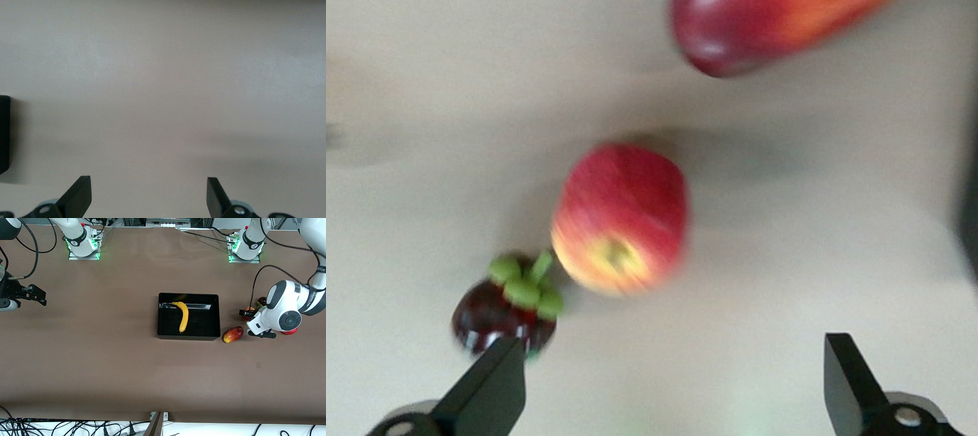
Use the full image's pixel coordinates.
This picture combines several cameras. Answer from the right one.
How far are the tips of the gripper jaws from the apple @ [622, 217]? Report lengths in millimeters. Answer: 84 mm
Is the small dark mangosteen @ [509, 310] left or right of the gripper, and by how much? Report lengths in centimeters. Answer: left 11.0 cm
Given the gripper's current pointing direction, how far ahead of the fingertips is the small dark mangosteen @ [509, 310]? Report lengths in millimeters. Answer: 138 mm
